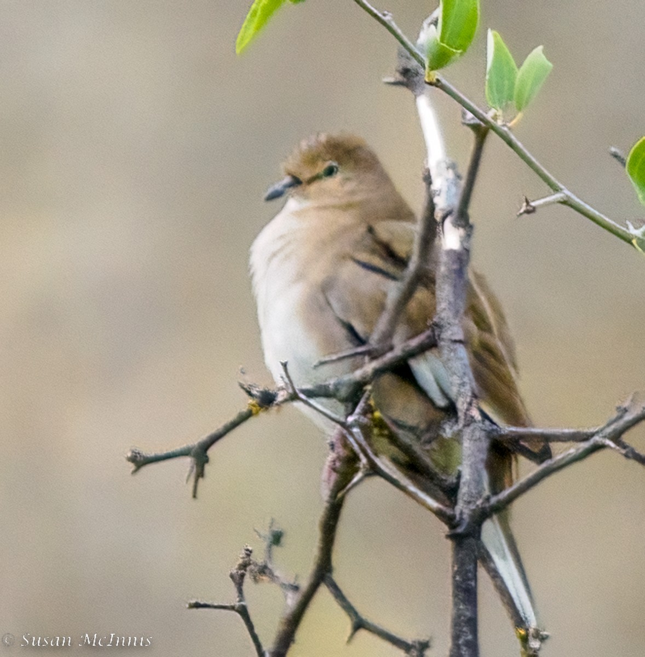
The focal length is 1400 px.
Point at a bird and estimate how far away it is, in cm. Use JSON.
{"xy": [348, 302], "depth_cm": 44.6}
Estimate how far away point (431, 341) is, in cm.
30.8
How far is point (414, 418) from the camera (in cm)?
40.1
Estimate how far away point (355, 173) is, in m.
0.494
